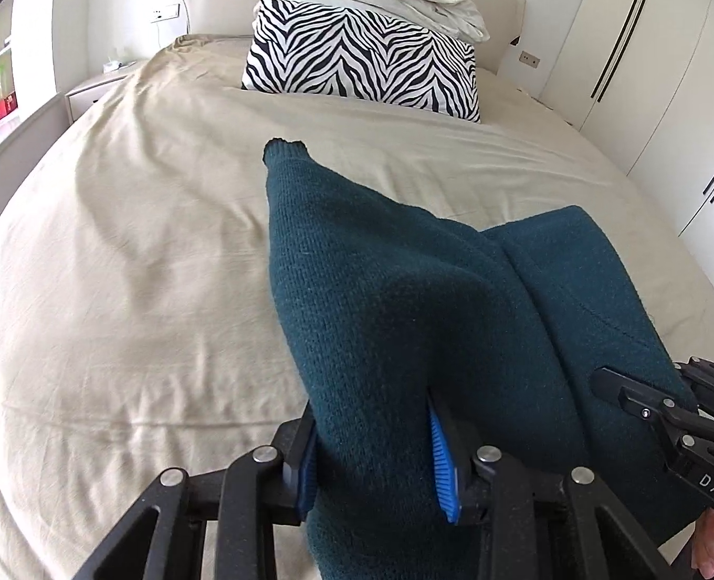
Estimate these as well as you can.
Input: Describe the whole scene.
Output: A dark teal knit item is held up by black grippers with blue pads in front of a bed. The bed has a beige sheet and a black-and-white striped pillow at the far end. Pale cabinets with dark handles stand on the right, and there are outlets on the wall.
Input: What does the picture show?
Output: Black grippers hold a dark teal knit fabric item above a bed with a beige sheet.
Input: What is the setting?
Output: A bedroom, over a bed
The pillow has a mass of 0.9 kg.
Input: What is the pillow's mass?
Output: 0.9 kg
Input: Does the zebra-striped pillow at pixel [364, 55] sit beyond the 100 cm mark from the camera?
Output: no
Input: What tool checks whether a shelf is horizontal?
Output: A spirit level
